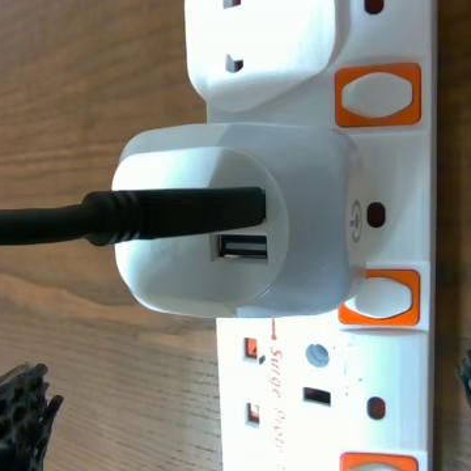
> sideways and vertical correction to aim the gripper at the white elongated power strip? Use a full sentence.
Relative to where the gripper currently aims, the white elongated power strip lies 0.017 meters to the right and 0.065 meters up.
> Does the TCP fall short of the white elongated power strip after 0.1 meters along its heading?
No
